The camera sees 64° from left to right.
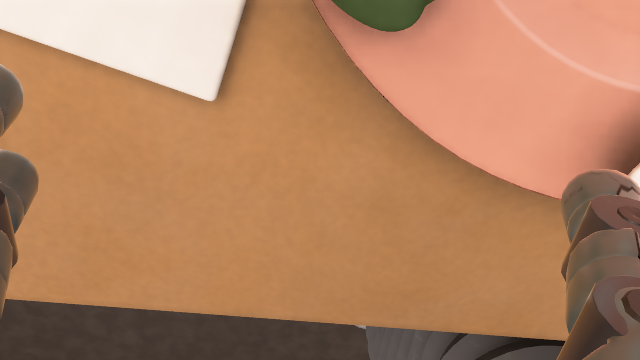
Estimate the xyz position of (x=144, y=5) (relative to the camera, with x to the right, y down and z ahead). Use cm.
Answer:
(-7.9, -7.8, 22.9)

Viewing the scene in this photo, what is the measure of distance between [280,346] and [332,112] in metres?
1.22

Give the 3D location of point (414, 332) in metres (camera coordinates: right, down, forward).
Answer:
(0.116, 0.187, 0.627)

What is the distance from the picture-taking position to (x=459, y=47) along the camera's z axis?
229 mm

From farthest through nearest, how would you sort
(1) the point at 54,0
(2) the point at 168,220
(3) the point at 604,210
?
(2) the point at 168,220 > (1) the point at 54,0 > (3) the point at 604,210

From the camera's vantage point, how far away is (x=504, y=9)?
223 millimetres

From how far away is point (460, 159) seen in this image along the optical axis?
27.9 cm

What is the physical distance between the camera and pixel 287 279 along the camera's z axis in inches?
12.60

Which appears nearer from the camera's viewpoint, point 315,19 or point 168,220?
point 315,19

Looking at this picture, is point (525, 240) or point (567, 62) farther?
point (525, 240)

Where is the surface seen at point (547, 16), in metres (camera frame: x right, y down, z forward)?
(0.102, -0.073, 0.230)

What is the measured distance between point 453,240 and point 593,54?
0.13 m

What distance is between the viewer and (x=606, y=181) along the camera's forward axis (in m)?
0.12

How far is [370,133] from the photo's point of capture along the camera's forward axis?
0.27 m

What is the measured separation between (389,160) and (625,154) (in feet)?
0.39

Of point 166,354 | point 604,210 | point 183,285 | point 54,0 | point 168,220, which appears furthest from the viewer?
point 166,354

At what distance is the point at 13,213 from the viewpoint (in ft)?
0.38

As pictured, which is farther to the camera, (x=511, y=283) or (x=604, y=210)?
(x=511, y=283)

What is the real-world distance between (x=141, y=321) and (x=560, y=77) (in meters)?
1.29

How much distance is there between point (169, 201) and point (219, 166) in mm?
38

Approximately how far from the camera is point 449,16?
222 mm

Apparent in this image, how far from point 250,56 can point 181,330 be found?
1229 mm

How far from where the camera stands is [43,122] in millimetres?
264
